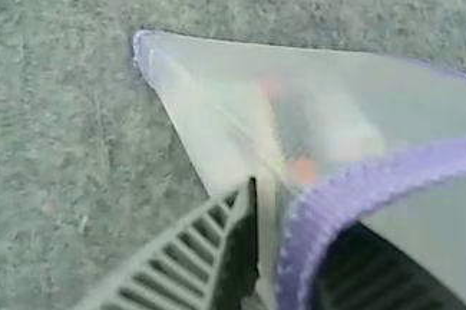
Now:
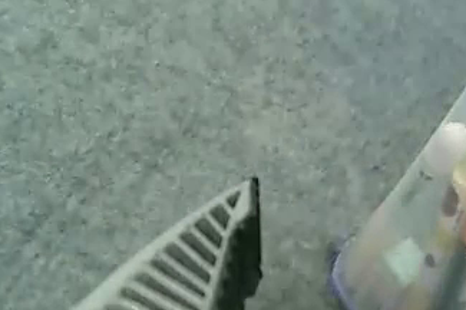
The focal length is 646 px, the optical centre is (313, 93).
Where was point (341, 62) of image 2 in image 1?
out of view
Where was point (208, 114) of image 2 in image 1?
out of view
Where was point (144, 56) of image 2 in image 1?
out of view
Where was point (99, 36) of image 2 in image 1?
out of view
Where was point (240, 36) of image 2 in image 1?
out of view
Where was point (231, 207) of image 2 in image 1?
on the gripper
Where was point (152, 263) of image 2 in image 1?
on the gripper
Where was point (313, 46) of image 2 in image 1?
out of view
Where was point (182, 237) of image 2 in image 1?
on the gripper
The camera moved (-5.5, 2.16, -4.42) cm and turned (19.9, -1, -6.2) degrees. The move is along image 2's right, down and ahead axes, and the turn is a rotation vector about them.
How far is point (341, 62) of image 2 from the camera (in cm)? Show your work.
Same point in image 1: out of view, so can't triangulate
Estimated depth ≈ 40.0 cm
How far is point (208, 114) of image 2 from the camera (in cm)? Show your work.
Same point in image 1: out of view, so can't triangulate
Estimated depth ≈ 33.8 cm
